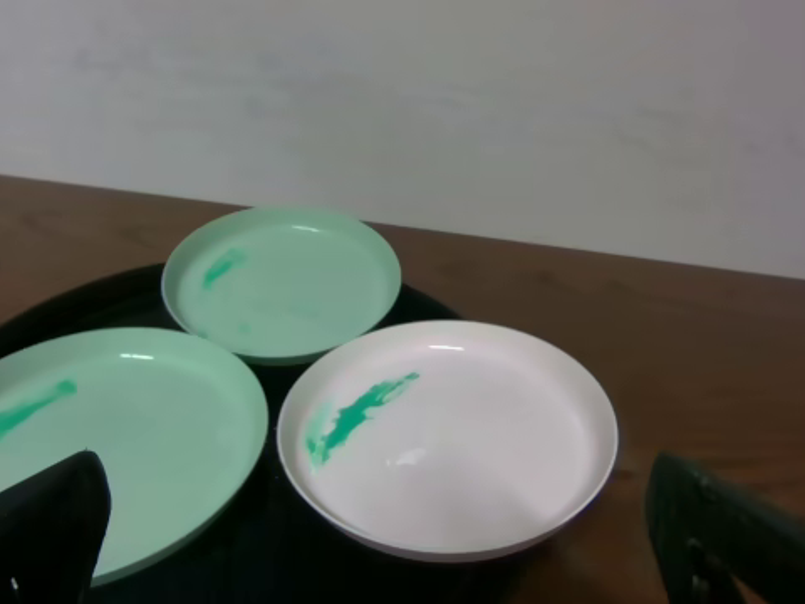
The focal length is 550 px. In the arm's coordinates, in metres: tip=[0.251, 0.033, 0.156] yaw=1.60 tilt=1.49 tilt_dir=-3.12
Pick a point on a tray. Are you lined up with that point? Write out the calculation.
Tray: at (88, 311)
Spot straight below the gripper: below the picture
Gap right in the picture ≈ -0.207 m
Gap up in the picture ≈ 0.286 m
Picture right, in the arm's axes = (cos(yaw), sin(yaw)) = (cos(1.60), sin(1.60)) = (-0.029, 1.000)
Picture up, in the arm's axes = (-sin(yaw), cos(yaw)) = (-1.000, -0.029)
Move = gap right × picture right + gap up × picture up = -0.207 × (-0.029, 1.000) + 0.286 × (-1.000, -0.029) = (-0.280, -0.215) m
Goal = tip + move = (0.251, 0.033) + (-0.280, -0.215) = (-0.029, -0.182) m
Length of the move = √((-0.280)² + (-0.215)²) = 0.353 m
Lined up (within 0.02 m)? 0.353 ≥ 0.02, so no
